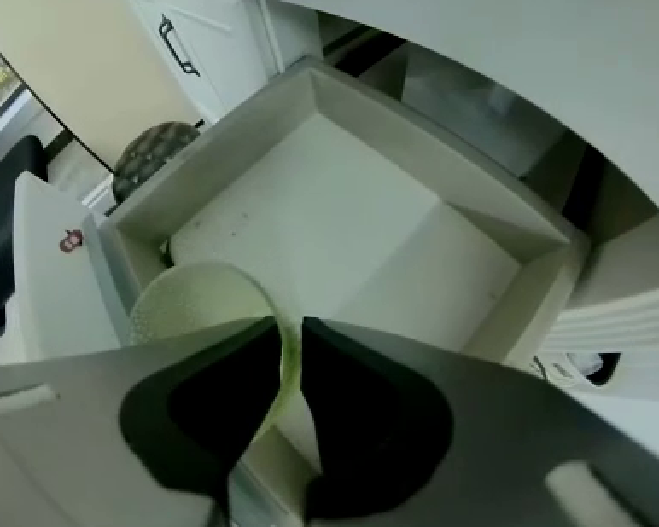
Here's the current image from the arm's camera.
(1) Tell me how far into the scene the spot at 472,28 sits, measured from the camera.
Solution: 0.061 m
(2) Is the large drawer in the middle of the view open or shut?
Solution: Open
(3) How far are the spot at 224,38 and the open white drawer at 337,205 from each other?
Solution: 0.213 m
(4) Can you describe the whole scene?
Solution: A gripper with black fingers holds a pale green, rounded container over an open white drawer that looks mostly empty. White furniture surrounds it, including a cabinet front with a dark handle. A round, dark patterned object and a beige surface are visible toward the upper left.
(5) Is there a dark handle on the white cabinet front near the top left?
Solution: Yes, there is
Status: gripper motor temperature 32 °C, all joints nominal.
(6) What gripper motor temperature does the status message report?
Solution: The gripper motor temperature is reported as 32 °C.
